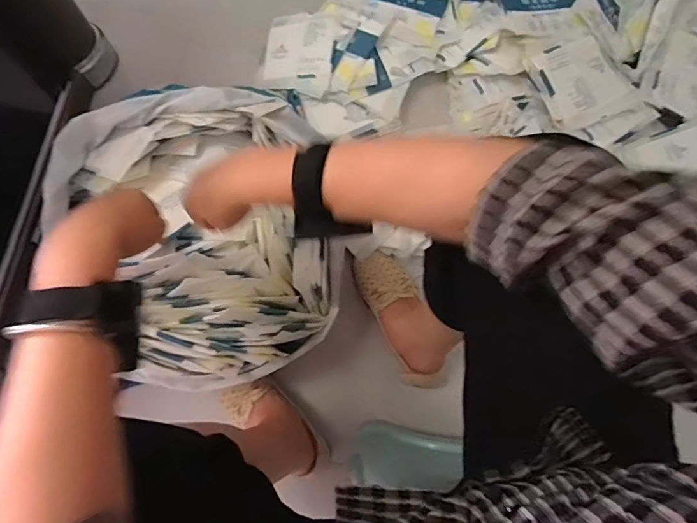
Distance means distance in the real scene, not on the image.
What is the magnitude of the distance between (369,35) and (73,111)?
578mm

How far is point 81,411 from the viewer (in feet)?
0.85

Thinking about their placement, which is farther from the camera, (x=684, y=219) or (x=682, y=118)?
(x=682, y=118)

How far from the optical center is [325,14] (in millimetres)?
862

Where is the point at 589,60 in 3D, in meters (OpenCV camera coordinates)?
(0.427, -0.365, 0.836)

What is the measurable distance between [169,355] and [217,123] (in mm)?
332

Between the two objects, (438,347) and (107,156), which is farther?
(438,347)

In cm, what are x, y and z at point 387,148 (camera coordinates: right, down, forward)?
(2.6, -8.0, 31.2)

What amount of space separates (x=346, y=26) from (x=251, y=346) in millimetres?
635

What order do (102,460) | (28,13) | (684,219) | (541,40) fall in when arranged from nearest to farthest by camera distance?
(684,219) → (102,460) → (28,13) → (541,40)

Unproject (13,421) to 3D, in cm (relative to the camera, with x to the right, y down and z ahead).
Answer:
(-18.3, 8.6, 23.4)

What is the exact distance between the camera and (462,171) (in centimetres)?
29.6

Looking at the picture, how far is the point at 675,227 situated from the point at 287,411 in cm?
56.9

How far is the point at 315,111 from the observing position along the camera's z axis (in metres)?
0.86

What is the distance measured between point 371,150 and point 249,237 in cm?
35.0

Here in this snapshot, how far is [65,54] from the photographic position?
730 millimetres

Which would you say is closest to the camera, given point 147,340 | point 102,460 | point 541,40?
point 102,460

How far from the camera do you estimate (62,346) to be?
0.26m

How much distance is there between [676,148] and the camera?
87.3 cm

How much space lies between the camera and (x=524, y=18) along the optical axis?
835mm

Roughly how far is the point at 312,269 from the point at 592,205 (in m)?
0.38

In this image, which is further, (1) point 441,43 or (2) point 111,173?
(1) point 441,43

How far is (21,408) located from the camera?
0.24 m
